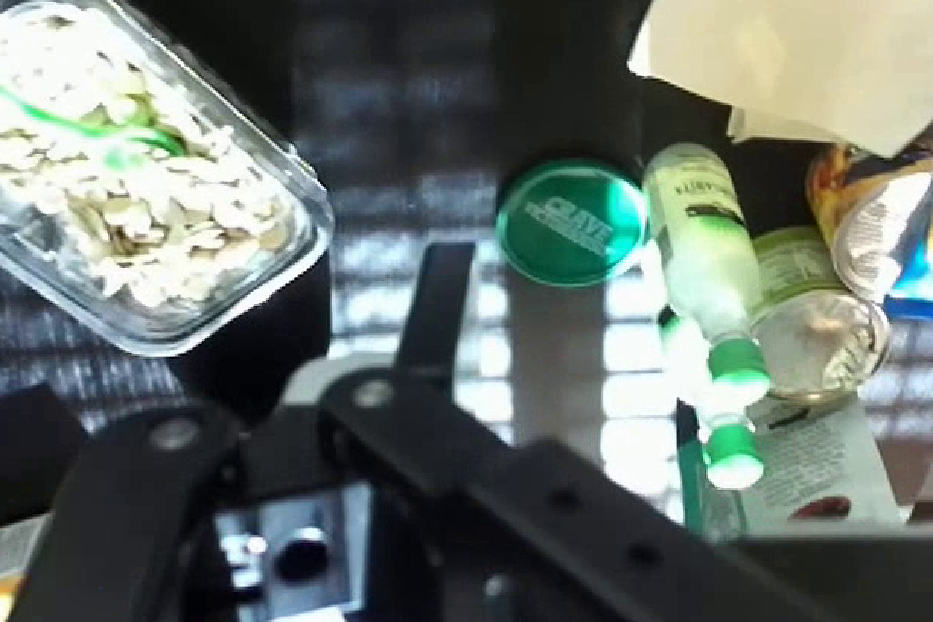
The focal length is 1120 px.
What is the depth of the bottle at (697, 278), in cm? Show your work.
Actual span: about 4.5 cm
Edges: (665, 287), (756, 262)
Span in the image = sqrt((756 - 665)^2 + (287 - 262)^2) = 94 px
Distance = focal length * actual span / span in the image = 1120 * 4.5 / 94 = 53.6 cm
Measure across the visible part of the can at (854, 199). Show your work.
Actual span: about 6.2 cm
Edges: (808, 178), (908, 225)
Span in the image = sqrt((908 - 808)^2 + (225 - 178)^2) = 110 px
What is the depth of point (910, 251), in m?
0.587
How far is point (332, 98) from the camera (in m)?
0.594
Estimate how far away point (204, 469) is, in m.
0.102
